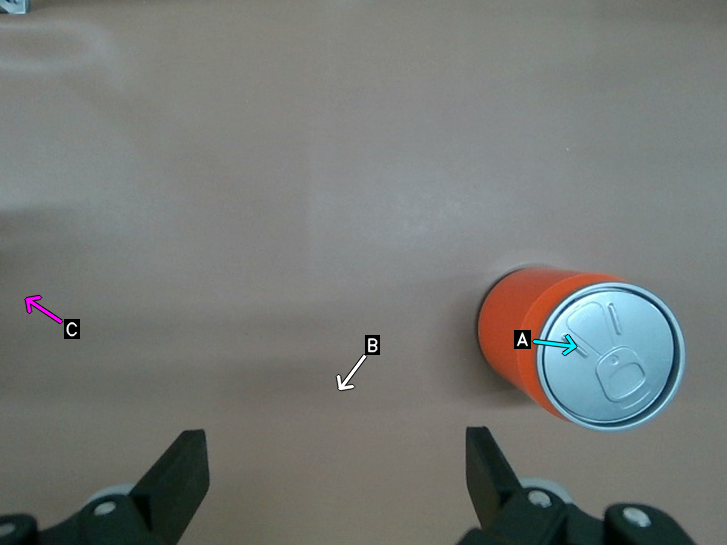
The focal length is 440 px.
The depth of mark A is 18.6 in.
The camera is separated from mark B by 26.6 in.
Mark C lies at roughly 25.8 in from the camera.
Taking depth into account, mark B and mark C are 19.3 in apart.
